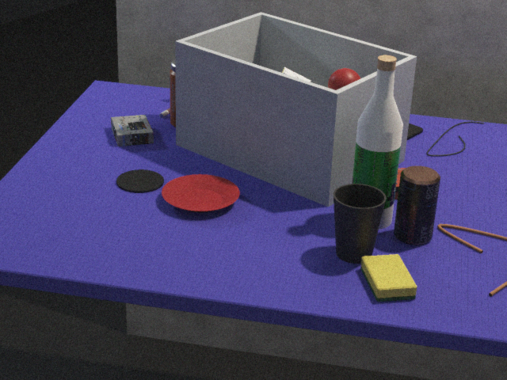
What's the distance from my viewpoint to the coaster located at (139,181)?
180 cm
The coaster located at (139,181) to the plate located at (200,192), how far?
12 cm
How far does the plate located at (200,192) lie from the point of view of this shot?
177 cm
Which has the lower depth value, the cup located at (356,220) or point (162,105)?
The cup located at (356,220)
